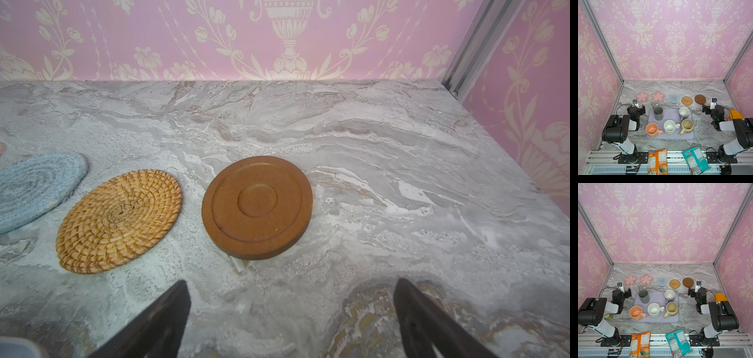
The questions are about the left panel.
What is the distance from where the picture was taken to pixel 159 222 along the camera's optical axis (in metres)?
0.202

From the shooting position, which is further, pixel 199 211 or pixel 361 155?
pixel 361 155

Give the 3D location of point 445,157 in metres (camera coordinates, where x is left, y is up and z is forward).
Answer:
(-0.197, 0.025, 0.250)

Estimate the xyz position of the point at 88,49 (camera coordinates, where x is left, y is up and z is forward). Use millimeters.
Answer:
(375, 230, 399)

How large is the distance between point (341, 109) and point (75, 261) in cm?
34.1

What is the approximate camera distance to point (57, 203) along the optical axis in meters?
0.223

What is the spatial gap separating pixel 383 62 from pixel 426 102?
4.66 inches

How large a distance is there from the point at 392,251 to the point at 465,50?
400 millimetres

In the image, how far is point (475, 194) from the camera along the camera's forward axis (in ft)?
0.705

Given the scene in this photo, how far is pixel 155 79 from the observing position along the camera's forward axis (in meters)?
0.435

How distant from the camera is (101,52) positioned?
40.2cm

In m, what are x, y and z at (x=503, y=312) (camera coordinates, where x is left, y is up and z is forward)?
(-0.159, -0.091, 0.151)

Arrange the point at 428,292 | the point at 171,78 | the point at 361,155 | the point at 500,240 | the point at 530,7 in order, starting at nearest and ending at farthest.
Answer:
the point at 428,292 → the point at 500,240 → the point at 361,155 → the point at 530,7 → the point at 171,78

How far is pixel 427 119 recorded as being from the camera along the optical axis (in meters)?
0.299

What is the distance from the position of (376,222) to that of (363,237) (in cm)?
2.2

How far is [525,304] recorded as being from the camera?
15.3 centimetres

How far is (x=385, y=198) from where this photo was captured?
8.52 inches

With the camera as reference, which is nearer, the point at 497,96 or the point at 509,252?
the point at 509,252

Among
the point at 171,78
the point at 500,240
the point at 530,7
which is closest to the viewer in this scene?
the point at 500,240

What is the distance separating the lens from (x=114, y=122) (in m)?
0.313

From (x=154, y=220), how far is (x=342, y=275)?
0.180 m

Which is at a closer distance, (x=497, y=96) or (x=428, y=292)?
(x=428, y=292)

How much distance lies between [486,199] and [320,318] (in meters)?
0.207
